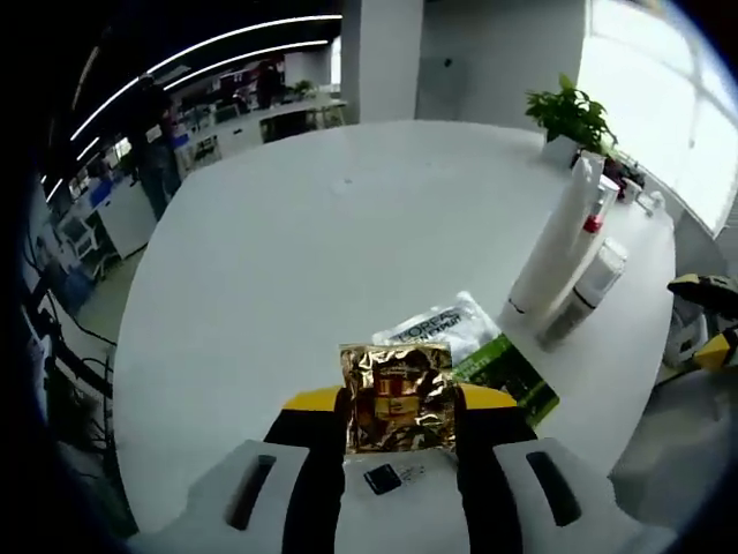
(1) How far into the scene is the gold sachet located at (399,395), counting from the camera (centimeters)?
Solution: 11.9
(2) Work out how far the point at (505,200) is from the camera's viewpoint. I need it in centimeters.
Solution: 43.0
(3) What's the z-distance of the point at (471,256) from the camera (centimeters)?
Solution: 30.9
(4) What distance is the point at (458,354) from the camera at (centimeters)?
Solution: 21.4
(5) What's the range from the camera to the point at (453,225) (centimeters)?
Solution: 35.5
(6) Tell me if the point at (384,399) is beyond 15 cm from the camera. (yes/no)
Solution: no
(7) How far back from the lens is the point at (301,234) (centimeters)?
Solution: 33.2
